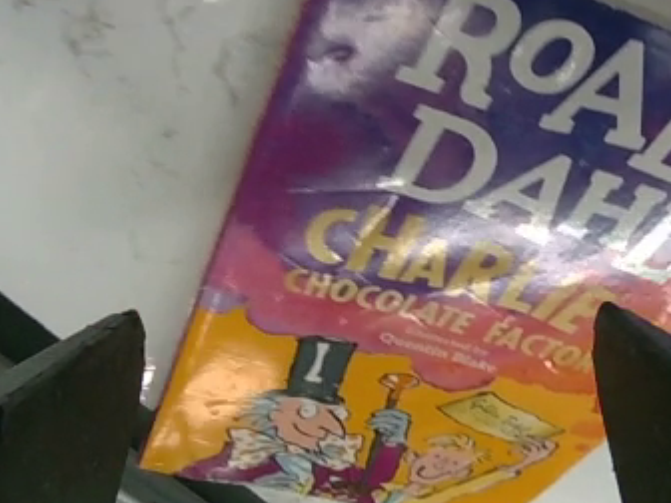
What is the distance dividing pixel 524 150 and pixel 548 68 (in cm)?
2.0

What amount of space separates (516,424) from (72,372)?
0.150 metres

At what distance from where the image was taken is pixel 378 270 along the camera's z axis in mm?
188

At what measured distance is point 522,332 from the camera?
201mm

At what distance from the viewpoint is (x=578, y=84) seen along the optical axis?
14.7 centimetres

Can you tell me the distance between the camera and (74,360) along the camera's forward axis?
0.119 meters

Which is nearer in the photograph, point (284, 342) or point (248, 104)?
point (248, 104)

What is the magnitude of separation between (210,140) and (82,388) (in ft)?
0.242

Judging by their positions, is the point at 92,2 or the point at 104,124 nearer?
the point at 92,2

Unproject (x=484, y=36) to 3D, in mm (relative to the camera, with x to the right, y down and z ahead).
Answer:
(27, -39, 141)

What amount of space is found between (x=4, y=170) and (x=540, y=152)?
0.119 meters

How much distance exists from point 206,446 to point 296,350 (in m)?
0.057

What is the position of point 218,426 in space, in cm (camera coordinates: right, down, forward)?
(-3.5, 5.2, 23.7)

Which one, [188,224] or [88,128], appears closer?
[88,128]

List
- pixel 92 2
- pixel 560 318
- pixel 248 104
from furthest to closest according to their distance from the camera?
pixel 560 318 > pixel 248 104 > pixel 92 2

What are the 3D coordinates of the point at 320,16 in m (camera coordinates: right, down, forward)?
(-0.003, -0.042, 0.140)

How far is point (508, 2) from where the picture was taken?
0.445 ft

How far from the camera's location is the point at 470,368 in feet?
0.701

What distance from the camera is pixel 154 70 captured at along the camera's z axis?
163mm

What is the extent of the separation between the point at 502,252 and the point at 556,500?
0.195 metres

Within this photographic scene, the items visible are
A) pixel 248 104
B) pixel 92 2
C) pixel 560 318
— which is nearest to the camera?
pixel 92 2

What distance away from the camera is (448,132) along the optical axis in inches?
6.19

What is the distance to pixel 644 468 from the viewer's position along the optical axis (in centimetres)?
12.0
